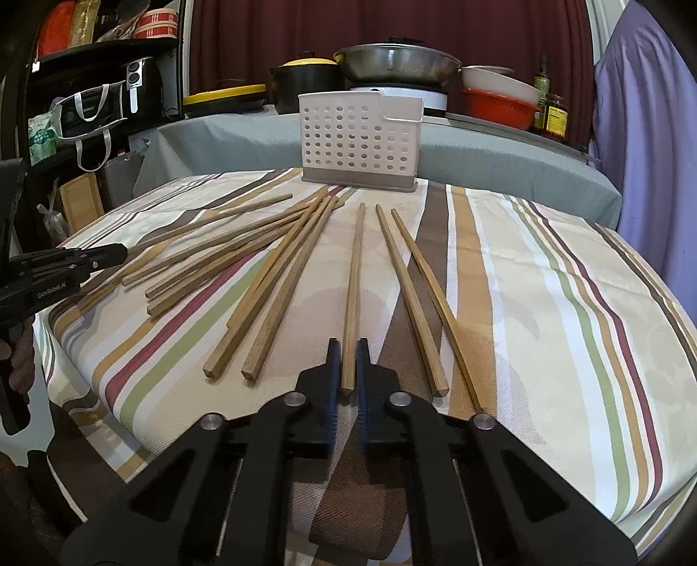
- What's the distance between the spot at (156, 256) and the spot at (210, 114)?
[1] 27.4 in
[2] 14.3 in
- [1]
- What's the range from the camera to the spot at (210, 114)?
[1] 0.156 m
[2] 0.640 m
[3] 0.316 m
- [2]
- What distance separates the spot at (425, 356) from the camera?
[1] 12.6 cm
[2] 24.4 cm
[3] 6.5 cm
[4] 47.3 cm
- [1]
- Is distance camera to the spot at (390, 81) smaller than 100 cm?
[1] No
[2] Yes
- [2]
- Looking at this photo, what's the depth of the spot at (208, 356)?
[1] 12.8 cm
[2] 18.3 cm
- [1]
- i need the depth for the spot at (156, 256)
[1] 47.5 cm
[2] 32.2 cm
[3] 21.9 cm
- [3]
